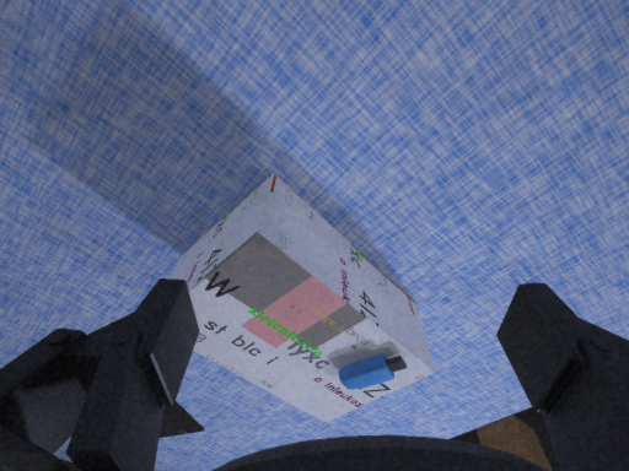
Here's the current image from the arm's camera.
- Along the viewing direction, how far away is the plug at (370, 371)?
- roughly 15.4 cm
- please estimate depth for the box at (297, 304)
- roughly 14.0 cm
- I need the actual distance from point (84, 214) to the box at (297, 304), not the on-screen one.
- roughly 11.7 cm
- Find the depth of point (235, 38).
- roughly 12.8 cm
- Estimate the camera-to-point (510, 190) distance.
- roughly 16.2 cm
